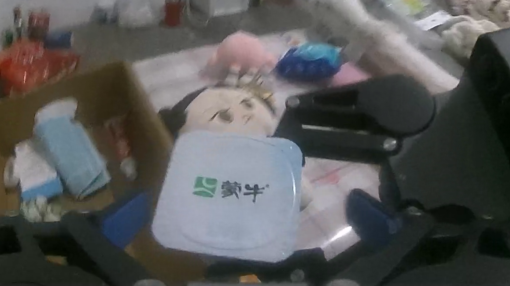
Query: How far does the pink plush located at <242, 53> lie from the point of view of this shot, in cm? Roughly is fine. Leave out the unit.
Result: 65
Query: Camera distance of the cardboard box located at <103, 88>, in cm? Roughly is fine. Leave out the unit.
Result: 52
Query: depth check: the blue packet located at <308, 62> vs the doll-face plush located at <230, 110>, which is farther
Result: blue packet
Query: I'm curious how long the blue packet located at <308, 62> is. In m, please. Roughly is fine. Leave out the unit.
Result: 0.14
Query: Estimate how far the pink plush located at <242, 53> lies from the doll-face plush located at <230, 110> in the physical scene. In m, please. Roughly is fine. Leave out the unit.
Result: 0.23
